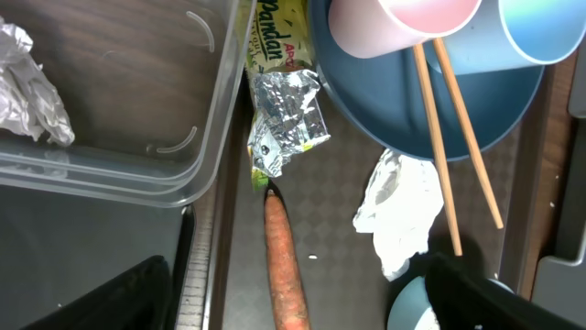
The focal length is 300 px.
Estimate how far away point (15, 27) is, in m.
0.16
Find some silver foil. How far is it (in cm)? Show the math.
Pixel: (289, 129)
Edge pixels: (282, 72), (290, 161)
Size in the image = sqrt((290 - 282)**2 + (161 - 72)**2) = 89 px
True size ~ 6.5 cm
Distance = focal length * true size / size in the image = 300 * 6.5 / 89 = 21.9 cm
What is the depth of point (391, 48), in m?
0.19
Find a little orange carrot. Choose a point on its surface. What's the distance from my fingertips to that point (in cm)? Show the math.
Where the fingertips would meet: pixel (292, 270), depth ~ 9.5 cm
Little orange carrot: pixel (289, 308), depth ~ 21.7 cm
Forward = object depth - fingertip depth = 21.7 - 9.5 = 12.2 cm
Right of the fingertips ~ -0.3 cm
Down from the fingertips ~ 7.1 cm
Total distance = sqrt(forward**2 + right**2 + down**2) = sqrt(12.2**2 + (-0.3)**2 + 7.1**2) = 14.1 cm
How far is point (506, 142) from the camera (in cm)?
29.4
